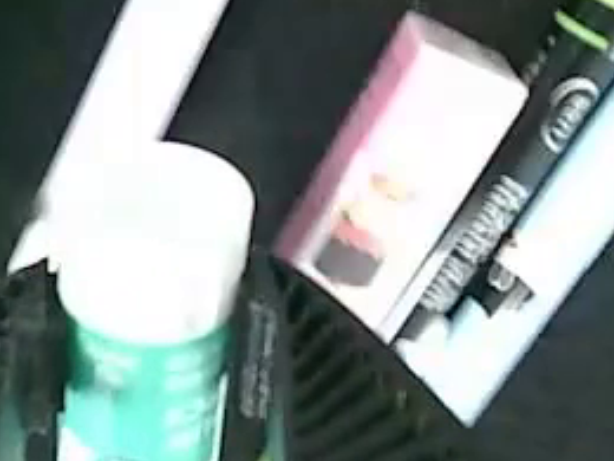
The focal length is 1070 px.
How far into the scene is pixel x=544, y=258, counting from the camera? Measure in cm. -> 16.7 centimetres
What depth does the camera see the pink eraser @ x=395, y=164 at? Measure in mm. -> 152 millimetres
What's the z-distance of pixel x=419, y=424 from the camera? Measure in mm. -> 106 millimetres
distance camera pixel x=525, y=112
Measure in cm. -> 16.2 centimetres
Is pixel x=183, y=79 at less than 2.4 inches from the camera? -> no
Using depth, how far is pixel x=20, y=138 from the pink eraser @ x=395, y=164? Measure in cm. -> 5.9 centimetres
